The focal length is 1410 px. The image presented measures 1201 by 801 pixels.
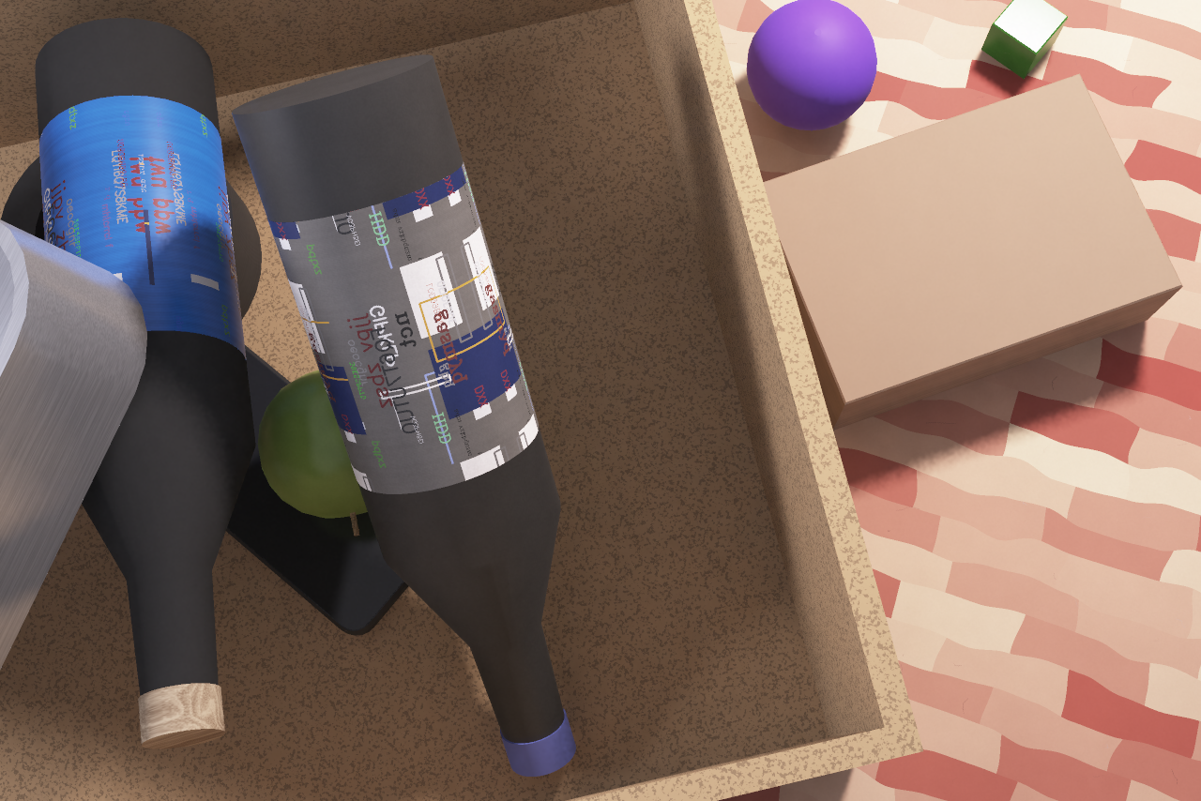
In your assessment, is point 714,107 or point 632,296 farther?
point 632,296

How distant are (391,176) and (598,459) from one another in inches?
8.45

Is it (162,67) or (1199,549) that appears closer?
(162,67)

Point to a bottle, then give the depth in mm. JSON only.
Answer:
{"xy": [420, 366], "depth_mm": 516}

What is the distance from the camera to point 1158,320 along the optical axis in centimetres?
67.3

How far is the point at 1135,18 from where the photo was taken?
713 millimetres

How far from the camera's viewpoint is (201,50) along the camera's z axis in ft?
2.05

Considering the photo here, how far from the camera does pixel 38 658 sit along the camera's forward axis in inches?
25.77

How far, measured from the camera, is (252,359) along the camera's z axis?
67.8 centimetres

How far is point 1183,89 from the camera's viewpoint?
0.70m

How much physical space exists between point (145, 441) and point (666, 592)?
0.24m

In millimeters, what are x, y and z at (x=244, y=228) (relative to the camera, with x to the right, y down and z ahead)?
(-170, -82, 673)

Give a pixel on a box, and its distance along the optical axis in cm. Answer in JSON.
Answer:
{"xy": [966, 249], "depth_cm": 63.3}

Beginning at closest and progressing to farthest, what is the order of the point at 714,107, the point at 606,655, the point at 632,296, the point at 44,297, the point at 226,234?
the point at 44,297 < the point at 714,107 < the point at 226,234 < the point at 606,655 < the point at 632,296

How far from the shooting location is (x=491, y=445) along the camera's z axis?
534mm

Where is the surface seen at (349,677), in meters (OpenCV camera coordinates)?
(-0.115, 0.127, 0.646)

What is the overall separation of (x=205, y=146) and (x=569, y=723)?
294mm

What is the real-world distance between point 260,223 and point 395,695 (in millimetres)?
244

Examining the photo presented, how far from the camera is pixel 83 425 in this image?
1.681 ft
